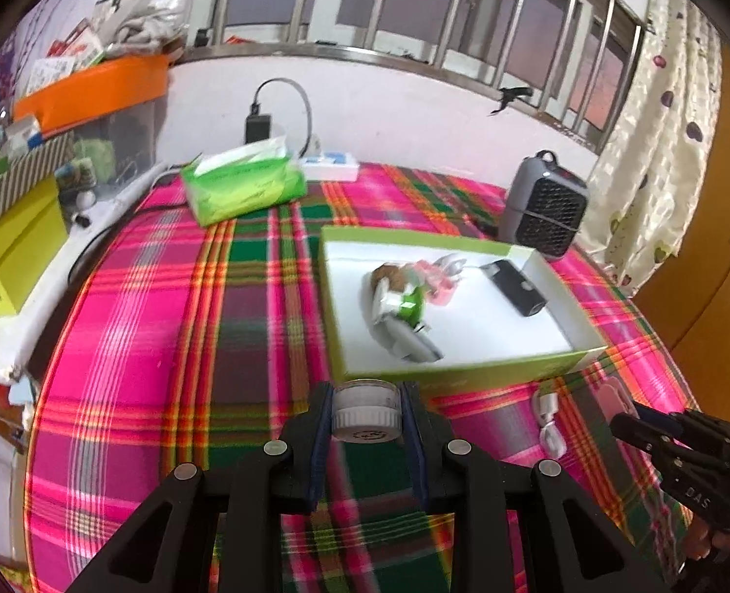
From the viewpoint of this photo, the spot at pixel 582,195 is 0.298m away.
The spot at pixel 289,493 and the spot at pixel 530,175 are 0.380m apart.
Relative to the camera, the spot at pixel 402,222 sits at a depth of 0.362m.
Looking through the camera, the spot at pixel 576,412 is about 0.193m away.
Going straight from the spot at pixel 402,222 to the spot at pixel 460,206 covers 0.150m.
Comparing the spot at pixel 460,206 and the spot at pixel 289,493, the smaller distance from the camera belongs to the spot at pixel 289,493.
